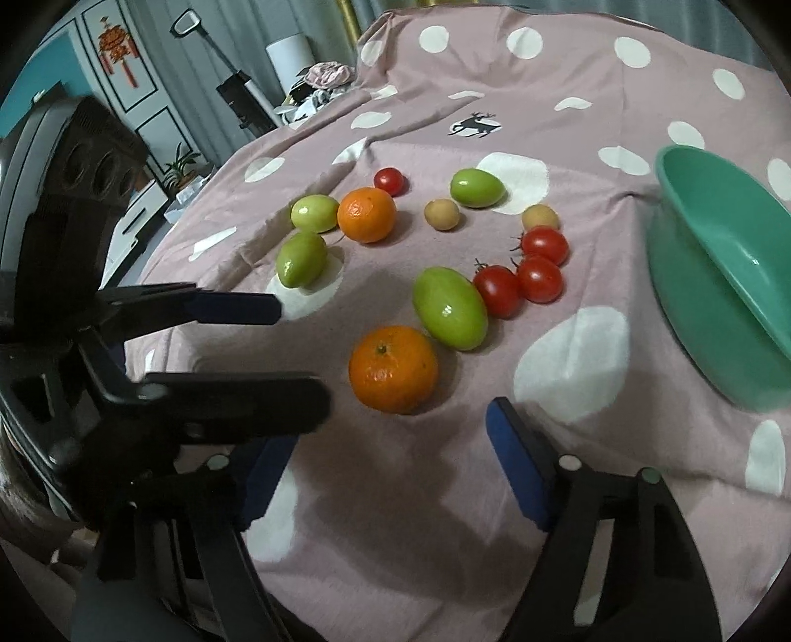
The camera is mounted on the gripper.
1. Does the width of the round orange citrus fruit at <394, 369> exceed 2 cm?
Yes
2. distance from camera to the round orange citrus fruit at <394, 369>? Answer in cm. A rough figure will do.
The round orange citrus fruit at <394, 369> sits about 13 cm away.
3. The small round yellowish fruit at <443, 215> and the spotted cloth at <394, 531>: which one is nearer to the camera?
I'd say the spotted cloth.
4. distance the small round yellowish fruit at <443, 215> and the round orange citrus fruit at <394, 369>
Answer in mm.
About 136 mm apart.
